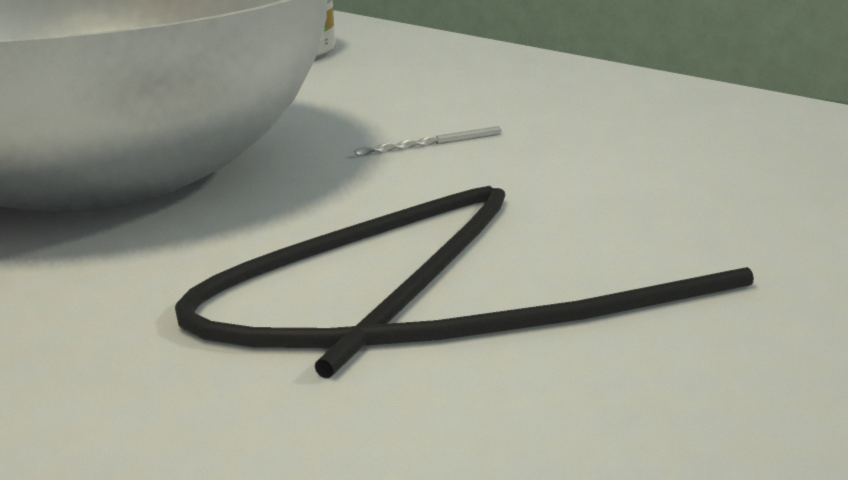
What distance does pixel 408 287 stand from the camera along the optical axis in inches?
10.86

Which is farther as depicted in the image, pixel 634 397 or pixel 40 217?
pixel 40 217

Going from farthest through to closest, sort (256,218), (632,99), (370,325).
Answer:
(632,99)
(256,218)
(370,325)

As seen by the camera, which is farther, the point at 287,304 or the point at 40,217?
the point at 40,217

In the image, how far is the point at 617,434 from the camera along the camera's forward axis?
0.215m

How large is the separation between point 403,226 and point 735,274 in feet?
0.351

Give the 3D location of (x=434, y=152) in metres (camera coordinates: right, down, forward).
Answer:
(0.004, -0.035, 0.404)

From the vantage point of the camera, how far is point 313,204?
35.4 centimetres

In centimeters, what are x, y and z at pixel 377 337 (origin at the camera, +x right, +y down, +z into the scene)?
(-1.2, 2.4, 25.3)

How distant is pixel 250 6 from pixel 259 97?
115 mm

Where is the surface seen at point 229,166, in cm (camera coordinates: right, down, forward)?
(-7.6, -2.9, 39.8)

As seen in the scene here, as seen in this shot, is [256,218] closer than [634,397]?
No

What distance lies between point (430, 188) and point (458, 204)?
0.026 m

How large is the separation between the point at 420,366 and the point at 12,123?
0.472 feet

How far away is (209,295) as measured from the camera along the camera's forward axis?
28.3 cm

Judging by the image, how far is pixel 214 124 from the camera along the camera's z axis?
1.076 ft

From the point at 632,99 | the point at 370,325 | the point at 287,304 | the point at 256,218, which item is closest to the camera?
the point at 370,325

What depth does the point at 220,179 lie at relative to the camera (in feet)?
1.258

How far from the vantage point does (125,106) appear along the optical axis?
302mm

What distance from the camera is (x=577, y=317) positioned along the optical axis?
26.2 cm

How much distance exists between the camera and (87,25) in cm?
45.2

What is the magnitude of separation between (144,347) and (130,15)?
0.787ft

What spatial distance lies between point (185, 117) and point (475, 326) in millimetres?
121
